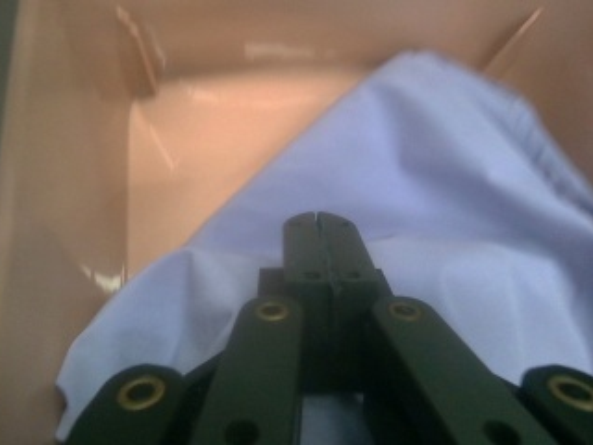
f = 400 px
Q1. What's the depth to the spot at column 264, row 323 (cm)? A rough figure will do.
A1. 7 centimetres

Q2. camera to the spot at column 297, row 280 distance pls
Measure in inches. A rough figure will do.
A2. 3 inches

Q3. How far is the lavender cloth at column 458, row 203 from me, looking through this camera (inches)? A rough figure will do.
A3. 5 inches

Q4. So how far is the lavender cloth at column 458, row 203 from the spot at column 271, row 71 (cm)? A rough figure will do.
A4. 10 centimetres

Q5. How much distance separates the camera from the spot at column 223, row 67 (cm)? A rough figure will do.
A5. 17 centimetres

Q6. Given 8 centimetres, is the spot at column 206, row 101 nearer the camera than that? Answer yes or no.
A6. no

